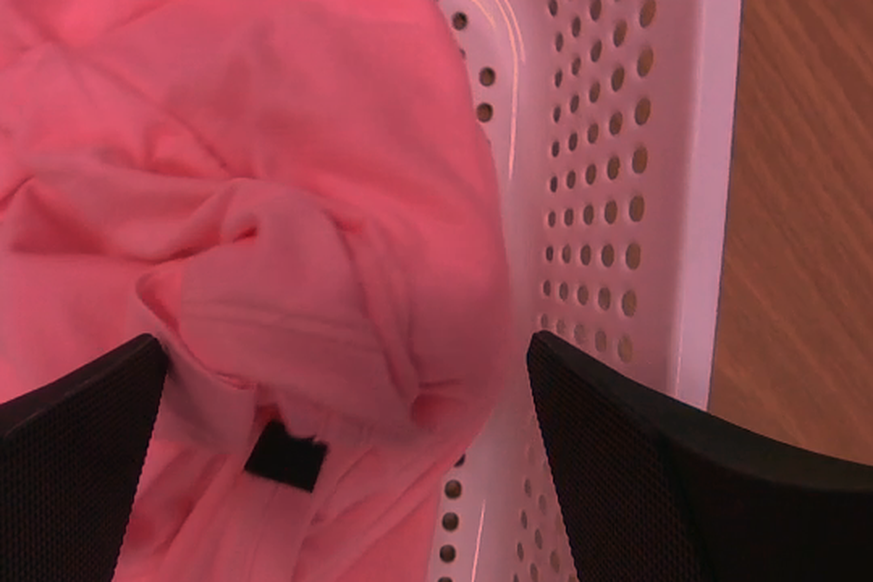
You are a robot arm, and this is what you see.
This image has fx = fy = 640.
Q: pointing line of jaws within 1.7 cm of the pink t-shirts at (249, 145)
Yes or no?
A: No
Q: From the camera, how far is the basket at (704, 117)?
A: About 13.7 cm
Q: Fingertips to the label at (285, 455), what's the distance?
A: About 5.3 cm
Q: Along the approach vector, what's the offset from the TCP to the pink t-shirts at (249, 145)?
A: About 6.6 cm
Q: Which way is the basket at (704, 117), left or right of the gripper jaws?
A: Right
